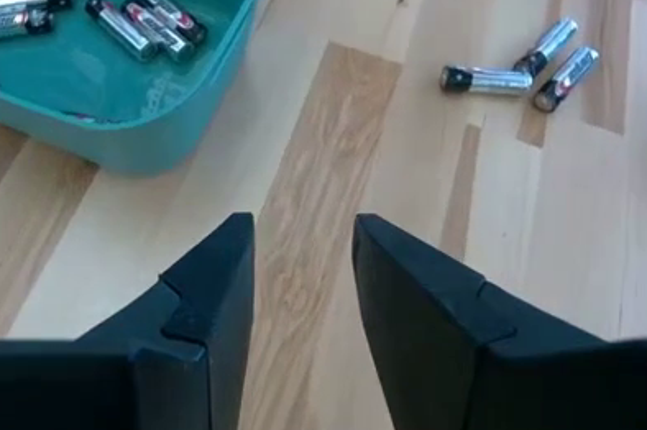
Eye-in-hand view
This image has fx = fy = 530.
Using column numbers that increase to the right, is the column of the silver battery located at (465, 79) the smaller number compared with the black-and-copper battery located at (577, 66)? yes
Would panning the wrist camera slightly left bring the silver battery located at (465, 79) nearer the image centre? no
